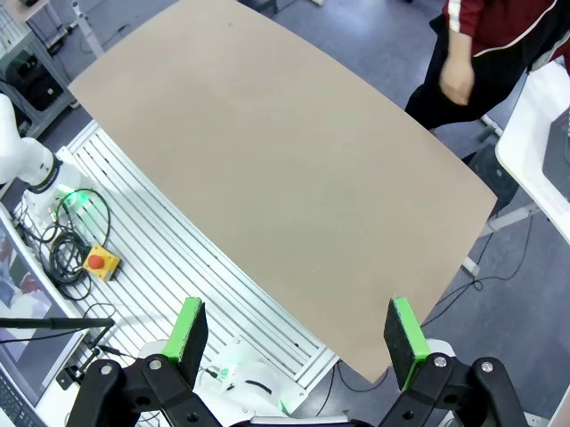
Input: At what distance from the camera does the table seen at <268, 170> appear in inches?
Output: 29.4 inches
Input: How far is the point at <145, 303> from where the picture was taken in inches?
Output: 31.1 inches
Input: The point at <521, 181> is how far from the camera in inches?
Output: 31.4 inches
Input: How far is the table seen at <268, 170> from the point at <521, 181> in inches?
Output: 29.9 inches
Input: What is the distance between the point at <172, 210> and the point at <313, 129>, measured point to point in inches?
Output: 17.1 inches
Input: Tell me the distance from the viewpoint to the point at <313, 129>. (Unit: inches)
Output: 30.7 inches
